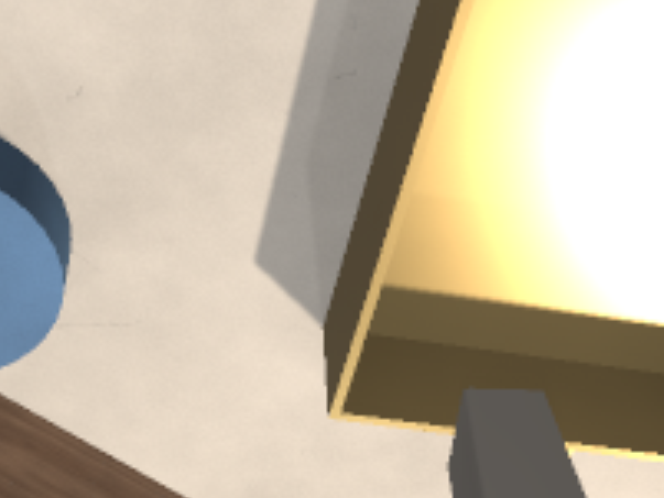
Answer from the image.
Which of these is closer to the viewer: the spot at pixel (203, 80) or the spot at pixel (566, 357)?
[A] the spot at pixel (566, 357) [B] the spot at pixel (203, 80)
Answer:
[B] the spot at pixel (203, 80)
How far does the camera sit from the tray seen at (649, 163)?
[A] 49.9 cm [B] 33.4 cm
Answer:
[B] 33.4 cm
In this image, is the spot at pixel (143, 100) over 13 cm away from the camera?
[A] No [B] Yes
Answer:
[B] Yes
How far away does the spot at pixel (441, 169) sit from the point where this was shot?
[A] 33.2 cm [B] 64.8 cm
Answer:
[A] 33.2 cm
